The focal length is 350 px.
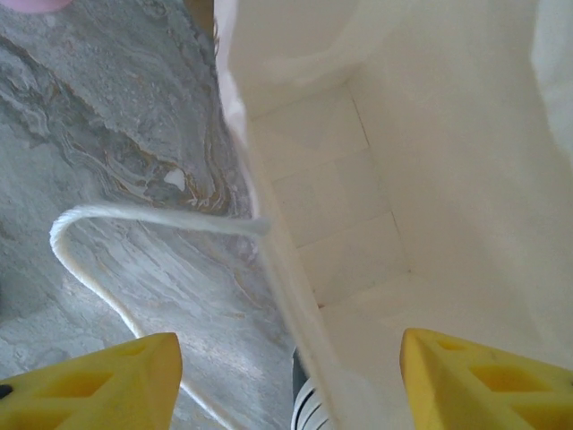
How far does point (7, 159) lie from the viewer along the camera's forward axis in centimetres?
32.2

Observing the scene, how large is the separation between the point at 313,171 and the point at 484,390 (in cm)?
26.8

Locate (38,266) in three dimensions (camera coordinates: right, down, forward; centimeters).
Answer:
(-24.0, 4.9, 33.4)

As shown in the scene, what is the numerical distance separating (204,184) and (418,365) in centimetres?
29.2

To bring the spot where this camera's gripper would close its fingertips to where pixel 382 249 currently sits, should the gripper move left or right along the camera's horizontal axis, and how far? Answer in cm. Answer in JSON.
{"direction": "right", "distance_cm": 8.5}

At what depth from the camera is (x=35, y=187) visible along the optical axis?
0.33m

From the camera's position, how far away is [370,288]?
0.32 metres

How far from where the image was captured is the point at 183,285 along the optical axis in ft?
1.15

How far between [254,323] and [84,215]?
0.20 metres

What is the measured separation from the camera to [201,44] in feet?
1.09

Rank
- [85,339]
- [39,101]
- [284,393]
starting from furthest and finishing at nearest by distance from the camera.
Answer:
[284,393] > [85,339] > [39,101]

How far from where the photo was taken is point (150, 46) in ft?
1.07

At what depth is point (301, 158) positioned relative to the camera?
1.046 ft

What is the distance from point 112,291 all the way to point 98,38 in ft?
0.79

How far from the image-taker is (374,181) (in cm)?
31.3

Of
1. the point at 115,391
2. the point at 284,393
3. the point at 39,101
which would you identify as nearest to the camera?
the point at 115,391

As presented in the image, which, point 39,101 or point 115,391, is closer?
point 115,391

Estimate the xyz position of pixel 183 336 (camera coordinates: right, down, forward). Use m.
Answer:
(-0.107, 0.123, 0.356)

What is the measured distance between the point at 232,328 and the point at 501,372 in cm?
31.8

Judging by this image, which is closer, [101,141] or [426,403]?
[426,403]

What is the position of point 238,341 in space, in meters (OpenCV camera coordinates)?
(-0.051, 0.131, 0.362)

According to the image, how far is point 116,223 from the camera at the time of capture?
33.8 centimetres

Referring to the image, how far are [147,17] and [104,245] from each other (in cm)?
22.0

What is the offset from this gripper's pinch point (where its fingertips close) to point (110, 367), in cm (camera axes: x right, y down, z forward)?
(-3.8, -0.4, -2.2)

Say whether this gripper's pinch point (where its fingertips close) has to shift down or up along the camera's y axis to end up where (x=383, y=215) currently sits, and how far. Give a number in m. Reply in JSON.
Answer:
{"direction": "up", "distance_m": 0.035}

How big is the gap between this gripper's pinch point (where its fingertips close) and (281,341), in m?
0.29

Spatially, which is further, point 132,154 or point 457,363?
point 132,154
